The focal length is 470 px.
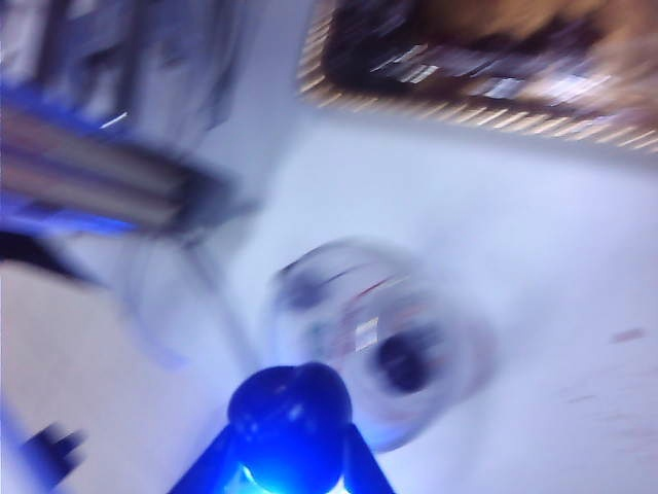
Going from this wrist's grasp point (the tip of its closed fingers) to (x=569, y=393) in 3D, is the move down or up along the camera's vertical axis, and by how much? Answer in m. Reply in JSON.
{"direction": "down", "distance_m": 0.032}

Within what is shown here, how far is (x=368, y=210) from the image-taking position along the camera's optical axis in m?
0.284

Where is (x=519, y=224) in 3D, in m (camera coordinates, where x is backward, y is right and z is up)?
(-0.242, 0.095, 0.011)

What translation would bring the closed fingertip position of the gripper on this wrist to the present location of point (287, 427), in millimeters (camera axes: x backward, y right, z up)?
(-3, -1, -1)

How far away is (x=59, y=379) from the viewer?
404 millimetres

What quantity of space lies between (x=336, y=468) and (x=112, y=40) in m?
0.417

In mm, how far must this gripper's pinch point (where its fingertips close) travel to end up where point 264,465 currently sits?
11

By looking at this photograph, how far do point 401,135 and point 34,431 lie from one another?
1.328ft

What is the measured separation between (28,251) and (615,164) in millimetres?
489

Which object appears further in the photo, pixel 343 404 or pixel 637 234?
pixel 637 234

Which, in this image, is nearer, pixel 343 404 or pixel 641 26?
pixel 343 404

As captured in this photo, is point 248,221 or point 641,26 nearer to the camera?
point 641,26

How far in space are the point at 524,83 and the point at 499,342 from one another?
0.424 ft

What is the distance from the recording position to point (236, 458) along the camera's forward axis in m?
0.095

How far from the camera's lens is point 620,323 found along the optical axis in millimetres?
214

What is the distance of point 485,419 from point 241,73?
0.283 m

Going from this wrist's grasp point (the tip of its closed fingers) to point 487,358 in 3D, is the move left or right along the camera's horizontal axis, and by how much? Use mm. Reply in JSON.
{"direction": "right", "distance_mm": 87}

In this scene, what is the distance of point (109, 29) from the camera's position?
1.291ft

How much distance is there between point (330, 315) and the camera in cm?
28.2

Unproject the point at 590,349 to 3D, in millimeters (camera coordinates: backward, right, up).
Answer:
(-218, 119, -48)

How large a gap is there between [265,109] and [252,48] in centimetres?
5.1

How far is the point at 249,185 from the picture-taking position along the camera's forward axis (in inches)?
13.04

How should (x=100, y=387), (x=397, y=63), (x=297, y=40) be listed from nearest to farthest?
(x=397, y=63), (x=297, y=40), (x=100, y=387)

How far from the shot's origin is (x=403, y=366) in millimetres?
256

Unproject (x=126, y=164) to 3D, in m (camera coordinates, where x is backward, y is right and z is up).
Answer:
(-0.272, -0.120, 0.047)

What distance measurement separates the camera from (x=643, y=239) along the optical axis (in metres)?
0.215

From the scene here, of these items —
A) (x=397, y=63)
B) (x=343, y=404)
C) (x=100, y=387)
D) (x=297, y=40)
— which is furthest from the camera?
(x=100, y=387)
